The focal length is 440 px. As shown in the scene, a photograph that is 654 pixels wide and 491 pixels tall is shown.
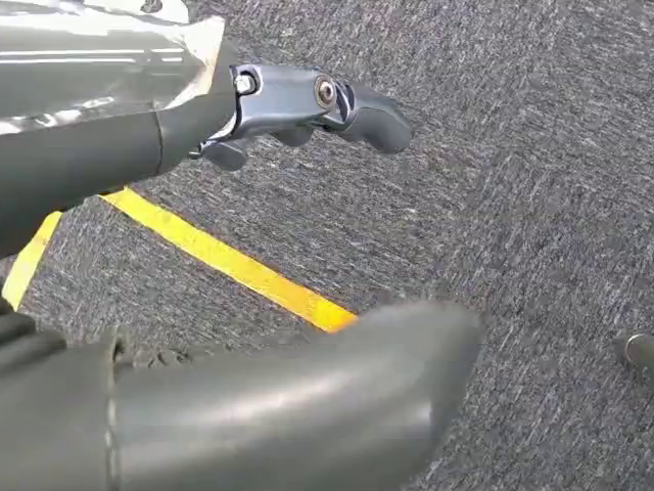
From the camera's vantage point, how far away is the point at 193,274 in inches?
8.31

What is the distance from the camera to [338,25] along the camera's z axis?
0.20 m

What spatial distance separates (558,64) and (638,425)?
0.16m

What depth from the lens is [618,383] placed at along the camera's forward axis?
19.5 centimetres

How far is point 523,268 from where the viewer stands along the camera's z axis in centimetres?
19.7

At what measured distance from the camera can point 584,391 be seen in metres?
0.20

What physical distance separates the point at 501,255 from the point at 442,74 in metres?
0.09

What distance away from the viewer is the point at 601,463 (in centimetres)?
19.7

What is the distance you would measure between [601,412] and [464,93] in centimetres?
15.4

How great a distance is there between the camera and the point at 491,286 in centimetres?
19.9

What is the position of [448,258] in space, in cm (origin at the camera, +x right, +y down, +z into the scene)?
(5.5, 0.6, 20.0)

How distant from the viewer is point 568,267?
0.20 metres

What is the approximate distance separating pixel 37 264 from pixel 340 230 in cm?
15.7

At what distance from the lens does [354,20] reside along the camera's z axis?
0.20 metres

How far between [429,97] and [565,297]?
107mm

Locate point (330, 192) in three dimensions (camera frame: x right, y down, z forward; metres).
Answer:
(0.001, -0.024, 0.204)

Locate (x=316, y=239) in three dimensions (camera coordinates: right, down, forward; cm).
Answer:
(-0.5, -0.3, 20.5)

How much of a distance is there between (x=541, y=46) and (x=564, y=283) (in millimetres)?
105
